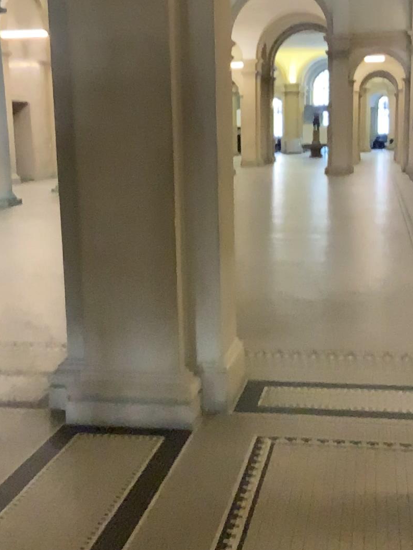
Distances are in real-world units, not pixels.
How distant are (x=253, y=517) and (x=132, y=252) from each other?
1598 mm

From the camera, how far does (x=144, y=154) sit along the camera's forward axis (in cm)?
424

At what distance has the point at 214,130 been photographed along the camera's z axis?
4.52 m

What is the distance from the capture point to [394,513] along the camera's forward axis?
3.29 metres

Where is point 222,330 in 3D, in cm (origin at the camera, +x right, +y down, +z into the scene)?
(9, 31, 466)

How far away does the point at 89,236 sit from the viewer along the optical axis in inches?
171

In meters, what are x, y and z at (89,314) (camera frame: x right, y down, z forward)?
(-0.62, 0.21, 4.42)

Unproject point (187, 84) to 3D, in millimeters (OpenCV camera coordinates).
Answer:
(-97, -977, 4277)

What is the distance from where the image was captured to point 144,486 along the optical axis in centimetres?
363

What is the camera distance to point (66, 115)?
4284mm

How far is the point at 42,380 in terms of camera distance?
4.90 metres

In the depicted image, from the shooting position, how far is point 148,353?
173 inches

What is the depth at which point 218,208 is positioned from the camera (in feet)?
15.1
